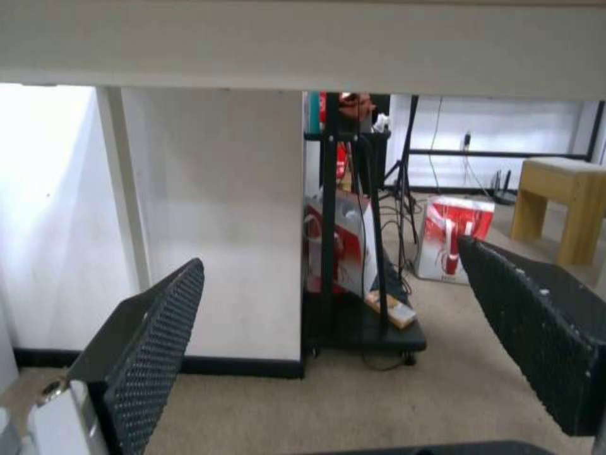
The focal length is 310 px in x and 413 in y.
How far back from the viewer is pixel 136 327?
0.074m

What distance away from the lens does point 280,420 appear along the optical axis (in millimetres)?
846

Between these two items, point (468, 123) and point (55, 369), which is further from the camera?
point (468, 123)

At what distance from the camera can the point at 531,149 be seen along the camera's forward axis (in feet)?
9.192

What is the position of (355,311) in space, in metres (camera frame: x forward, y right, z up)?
(1.127, 0.182, -0.212)

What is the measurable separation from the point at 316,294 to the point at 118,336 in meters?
1.155

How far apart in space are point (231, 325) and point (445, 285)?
105.4 cm

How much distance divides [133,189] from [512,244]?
2.104 meters

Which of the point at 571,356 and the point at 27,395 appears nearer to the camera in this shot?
the point at 571,356

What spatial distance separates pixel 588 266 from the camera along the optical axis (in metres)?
1.694

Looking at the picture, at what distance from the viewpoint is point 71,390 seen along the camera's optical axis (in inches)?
2.40

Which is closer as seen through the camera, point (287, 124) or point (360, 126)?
point (287, 124)

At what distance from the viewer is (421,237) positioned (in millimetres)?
1480

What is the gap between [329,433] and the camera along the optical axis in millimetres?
817

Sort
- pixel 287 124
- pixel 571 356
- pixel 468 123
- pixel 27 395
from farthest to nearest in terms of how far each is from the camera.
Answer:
pixel 468 123 → pixel 27 395 → pixel 287 124 → pixel 571 356

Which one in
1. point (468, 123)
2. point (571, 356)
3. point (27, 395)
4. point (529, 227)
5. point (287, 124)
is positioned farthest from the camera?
point (468, 123)

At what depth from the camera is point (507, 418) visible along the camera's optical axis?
867 millimetres

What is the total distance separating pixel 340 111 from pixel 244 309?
0.527 metres

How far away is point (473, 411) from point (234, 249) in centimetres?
77.0

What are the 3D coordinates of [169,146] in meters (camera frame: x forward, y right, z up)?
(0.791, -0.353, 0.173)

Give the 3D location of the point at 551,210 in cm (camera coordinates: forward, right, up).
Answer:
(256.3, 206.9, 16.0)

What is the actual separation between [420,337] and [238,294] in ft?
1.998

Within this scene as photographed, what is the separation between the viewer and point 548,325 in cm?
7.5
